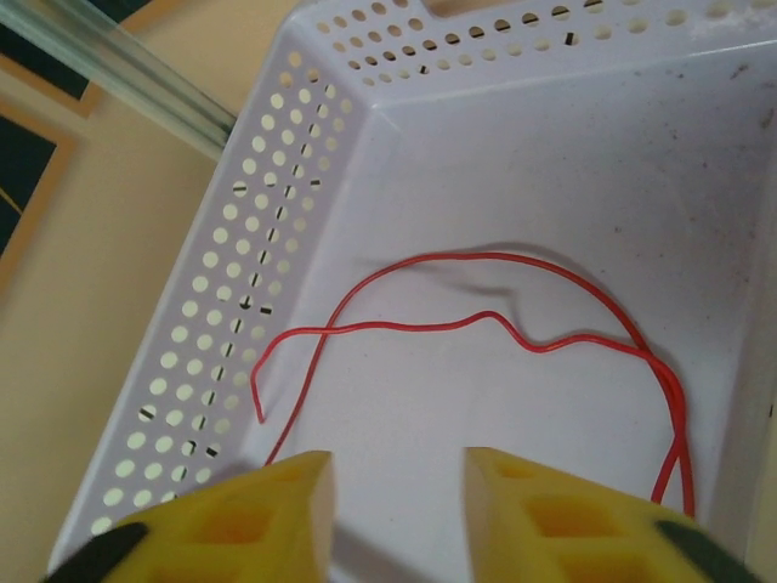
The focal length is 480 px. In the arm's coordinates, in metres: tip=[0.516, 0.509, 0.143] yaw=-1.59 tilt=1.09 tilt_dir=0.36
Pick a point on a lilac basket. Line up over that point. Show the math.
Lilac basket: at (243, 304)
Spot straight below the gripper: (580, 511)
Offset right in the picture ≈ -0.166 m
Offset up in the picture ≈ 0.123 m
Picture right, in the arm's axes = (cos(yaw), sin(yaw)) = (cos(-1.59), sin(-1.59)) = (-0.019, -1.000)
Picture up, in the arm's axes = (-sin(yaw), cos(yaw)) = (1.000, -0.019)
Move = offset right × picture right + offset up × picture up = -0.166 × (-0.019, -1.000) + 0.123 × (1.000, -0.019) = (0.126, 0.164) m
Target = tip + move = (0.516, 0.509) + (0.126, 0.164) = (0.642, 0.673) m
Length of the move = √(0.126² + 0.164²) = 0.207 m
Lined up to begin with (within 0.02 m)? 0.207 ≥ 0.02, so no
